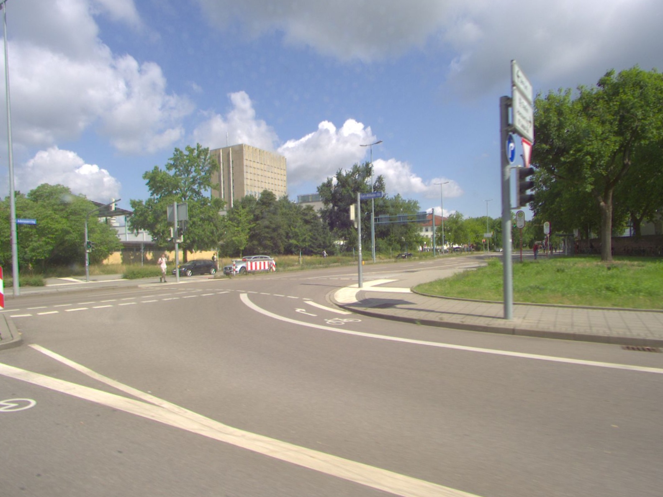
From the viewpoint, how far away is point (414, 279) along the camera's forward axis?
18084 mm

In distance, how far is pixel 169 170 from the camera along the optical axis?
5212 cm

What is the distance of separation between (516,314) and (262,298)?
7731 mm

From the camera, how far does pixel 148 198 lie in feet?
156

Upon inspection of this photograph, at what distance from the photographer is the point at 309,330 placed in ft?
28.2

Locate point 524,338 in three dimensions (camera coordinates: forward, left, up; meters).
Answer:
(7.69, -3.58, -1.60)

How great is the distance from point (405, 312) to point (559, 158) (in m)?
17.9

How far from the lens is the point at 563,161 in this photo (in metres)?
22.1

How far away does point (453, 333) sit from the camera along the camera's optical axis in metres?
8.19

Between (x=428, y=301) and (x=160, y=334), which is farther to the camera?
(x=428, y=301)

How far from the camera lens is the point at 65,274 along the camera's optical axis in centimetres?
3692

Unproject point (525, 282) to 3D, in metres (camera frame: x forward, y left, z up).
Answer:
(14.64, -6.82, -1.16)

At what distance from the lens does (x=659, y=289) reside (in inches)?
456

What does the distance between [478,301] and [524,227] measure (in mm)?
19724

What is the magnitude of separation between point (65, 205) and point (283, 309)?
3881cm

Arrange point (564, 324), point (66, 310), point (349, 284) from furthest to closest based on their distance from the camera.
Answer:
1. point (349, 284)
2. point (66, 310)
3. point (564, 324)

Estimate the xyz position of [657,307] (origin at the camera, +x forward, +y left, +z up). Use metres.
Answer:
(9.43, -7.37, -1.29)

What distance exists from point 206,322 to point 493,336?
20.2 feet

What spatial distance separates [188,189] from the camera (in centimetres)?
5220

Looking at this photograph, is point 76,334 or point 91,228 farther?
point 91,228

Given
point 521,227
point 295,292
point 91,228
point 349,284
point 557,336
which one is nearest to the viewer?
point 557,336

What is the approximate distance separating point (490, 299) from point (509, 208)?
11.0ft

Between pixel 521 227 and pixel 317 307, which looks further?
pixel 521 227
